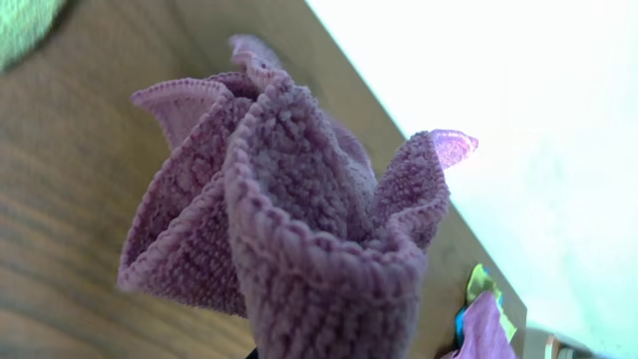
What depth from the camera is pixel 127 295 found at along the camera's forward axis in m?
0.20

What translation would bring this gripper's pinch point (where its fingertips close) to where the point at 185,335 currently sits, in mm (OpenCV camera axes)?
(-96, 77, 134)

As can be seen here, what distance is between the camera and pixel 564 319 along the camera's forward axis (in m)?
0.93

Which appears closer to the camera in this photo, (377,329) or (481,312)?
(377,329)

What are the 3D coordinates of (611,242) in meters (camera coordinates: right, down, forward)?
(0.501, 0.108, 0.552)

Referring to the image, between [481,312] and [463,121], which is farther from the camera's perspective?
[481,312]

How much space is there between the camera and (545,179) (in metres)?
0.47

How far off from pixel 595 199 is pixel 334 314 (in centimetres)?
58.1

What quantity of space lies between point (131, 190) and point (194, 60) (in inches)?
4.16

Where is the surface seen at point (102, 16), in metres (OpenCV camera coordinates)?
(-0.136, -0.102, 0.199)

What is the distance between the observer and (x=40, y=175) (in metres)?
0.17

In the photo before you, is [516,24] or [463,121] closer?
[516,24]

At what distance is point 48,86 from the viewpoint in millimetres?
179

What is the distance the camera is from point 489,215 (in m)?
0.60

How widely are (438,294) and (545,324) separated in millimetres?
797

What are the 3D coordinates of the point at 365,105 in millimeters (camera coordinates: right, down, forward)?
(53, -91, 393)

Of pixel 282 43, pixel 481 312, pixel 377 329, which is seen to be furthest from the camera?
pixel 481 312

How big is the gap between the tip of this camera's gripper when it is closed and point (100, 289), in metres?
0.17

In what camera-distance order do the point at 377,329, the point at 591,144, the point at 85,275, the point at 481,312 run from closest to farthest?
1. the point at 377,329
2. the point at 85,275
3. the point at 591,144
4. the point at 481,312

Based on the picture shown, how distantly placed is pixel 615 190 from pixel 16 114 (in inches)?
25.06

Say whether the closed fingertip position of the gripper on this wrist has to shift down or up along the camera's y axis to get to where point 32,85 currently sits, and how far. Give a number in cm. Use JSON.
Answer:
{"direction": "up", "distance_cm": 8.5}

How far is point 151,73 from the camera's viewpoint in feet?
0.72

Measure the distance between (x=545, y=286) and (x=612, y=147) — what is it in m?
0.54

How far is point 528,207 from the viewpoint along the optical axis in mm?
544

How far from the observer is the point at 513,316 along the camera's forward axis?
0.82m

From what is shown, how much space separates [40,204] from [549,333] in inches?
55.81

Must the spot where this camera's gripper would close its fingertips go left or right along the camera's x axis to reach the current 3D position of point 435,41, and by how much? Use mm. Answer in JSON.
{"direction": "right", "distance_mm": 122}
